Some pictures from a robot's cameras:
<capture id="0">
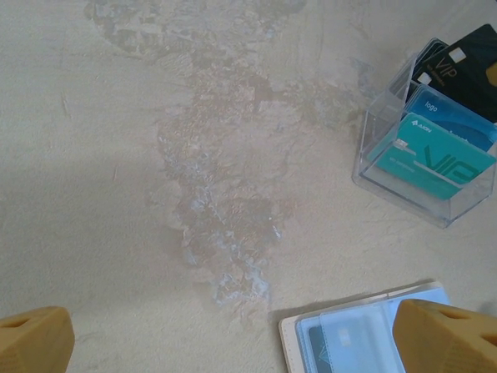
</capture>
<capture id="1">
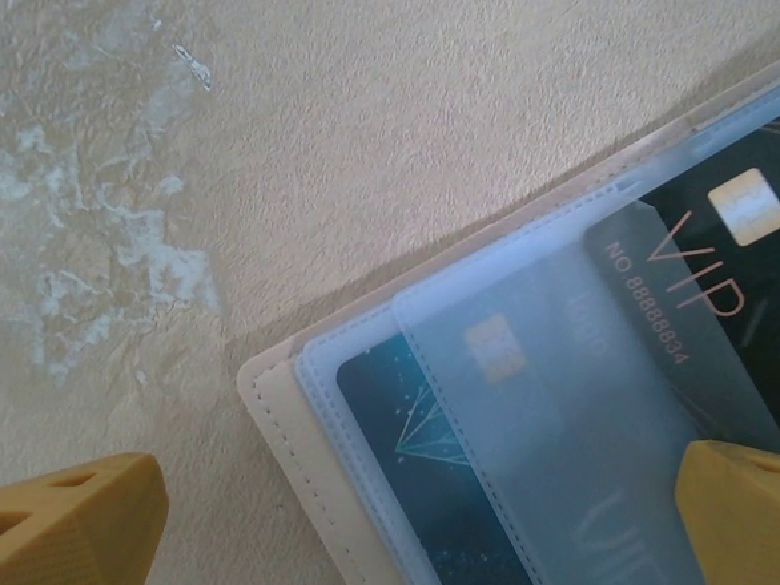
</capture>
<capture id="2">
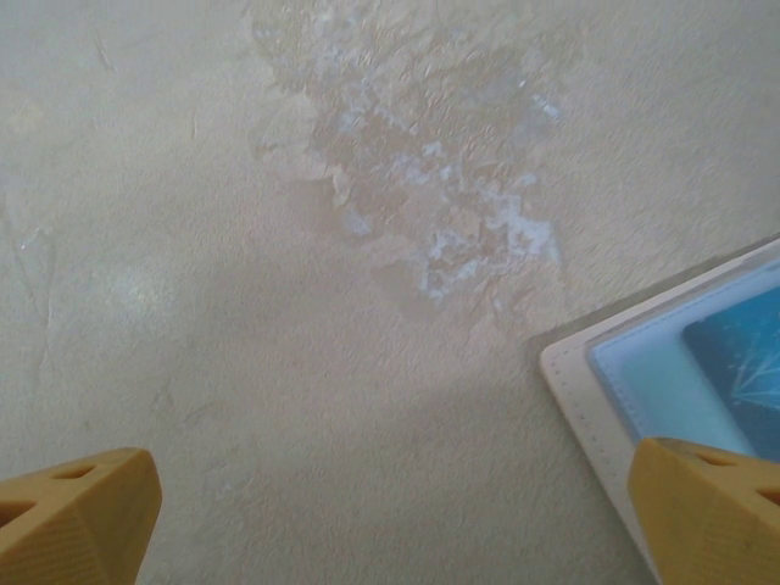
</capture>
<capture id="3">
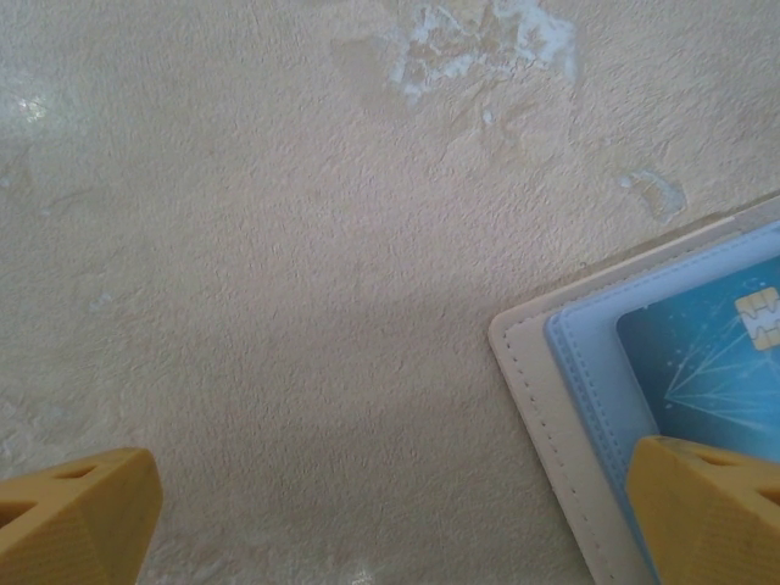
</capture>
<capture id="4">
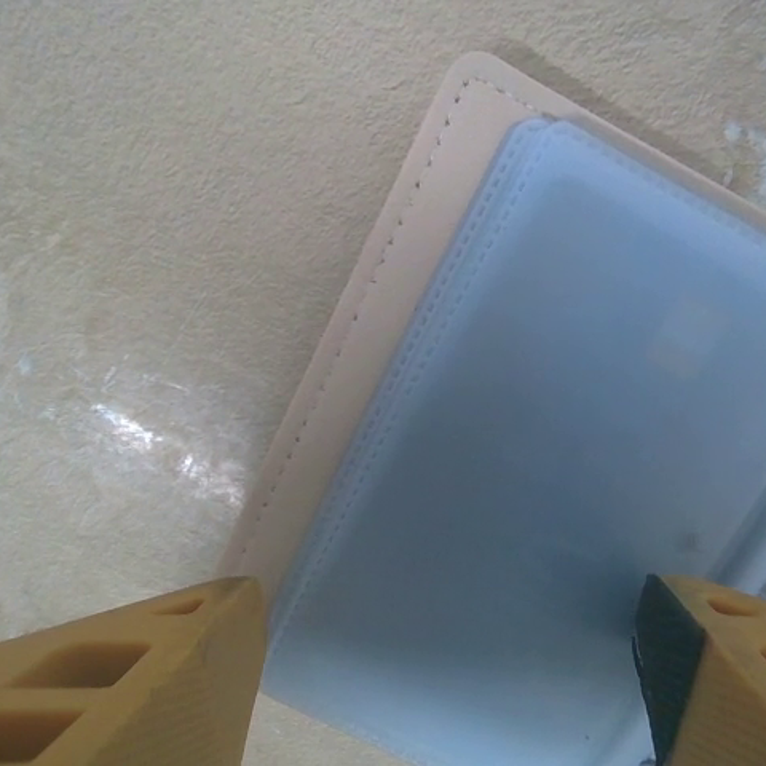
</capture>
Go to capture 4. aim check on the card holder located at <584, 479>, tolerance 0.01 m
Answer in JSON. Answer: {"value": false}
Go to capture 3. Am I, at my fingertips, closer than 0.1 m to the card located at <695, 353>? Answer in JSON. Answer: {"value": true}
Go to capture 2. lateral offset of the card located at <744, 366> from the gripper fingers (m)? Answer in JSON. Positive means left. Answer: {"left_m": -0.086}
